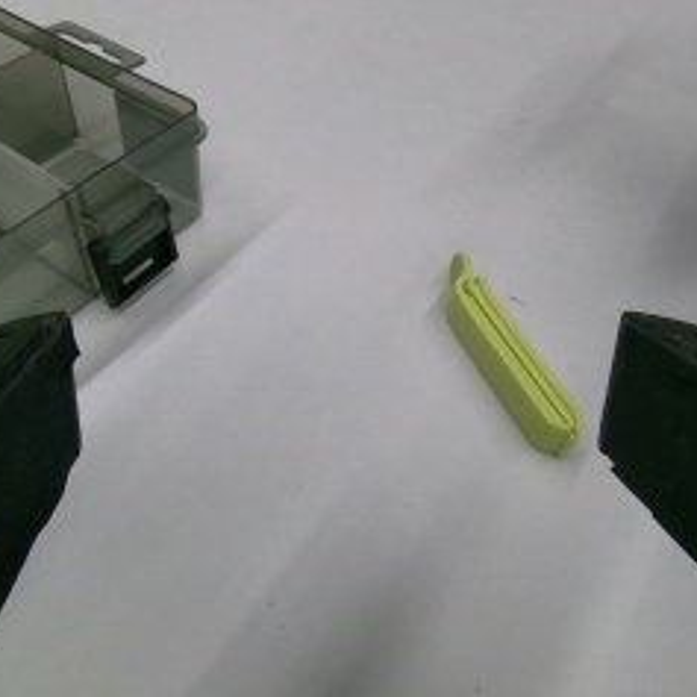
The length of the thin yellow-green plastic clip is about 6 cm.
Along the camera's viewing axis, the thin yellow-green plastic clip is 16 cm out.
